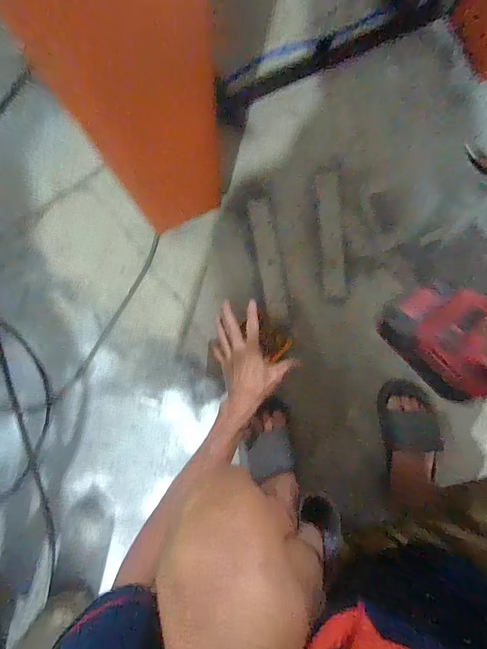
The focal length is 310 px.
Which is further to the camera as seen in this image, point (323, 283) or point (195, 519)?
point (323, 283)

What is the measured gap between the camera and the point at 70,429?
60.6 cm

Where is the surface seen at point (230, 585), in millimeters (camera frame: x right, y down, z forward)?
(-7, 148, 177)

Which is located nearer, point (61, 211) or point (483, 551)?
point (483, 551)

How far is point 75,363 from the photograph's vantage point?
605 mm

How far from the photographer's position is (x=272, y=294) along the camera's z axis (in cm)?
62.2

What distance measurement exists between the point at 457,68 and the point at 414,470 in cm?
82.6

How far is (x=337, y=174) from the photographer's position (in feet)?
2.100

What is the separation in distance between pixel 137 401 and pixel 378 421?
1.554ft

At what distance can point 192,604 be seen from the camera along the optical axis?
7.03 inches

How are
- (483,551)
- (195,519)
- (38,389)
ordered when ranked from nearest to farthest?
(195,519), (483,551), (38,389)

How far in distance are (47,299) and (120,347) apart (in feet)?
0.559

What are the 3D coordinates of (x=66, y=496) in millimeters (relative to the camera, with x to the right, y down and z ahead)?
(-344, 334, 606)

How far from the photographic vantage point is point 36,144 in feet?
1.933

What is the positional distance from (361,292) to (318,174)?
0.838 ft

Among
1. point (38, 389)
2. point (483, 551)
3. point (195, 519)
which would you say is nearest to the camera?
point (195, 519)

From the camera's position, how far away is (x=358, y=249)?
0.624 m

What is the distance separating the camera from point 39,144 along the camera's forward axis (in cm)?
58.9

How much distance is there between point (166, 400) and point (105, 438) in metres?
0.134

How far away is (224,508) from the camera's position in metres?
0.210

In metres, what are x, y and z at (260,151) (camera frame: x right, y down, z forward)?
(0.033, -0.346, 0.626)

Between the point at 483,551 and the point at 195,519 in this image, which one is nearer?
the point at 195,519

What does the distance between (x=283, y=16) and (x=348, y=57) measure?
16.8cm
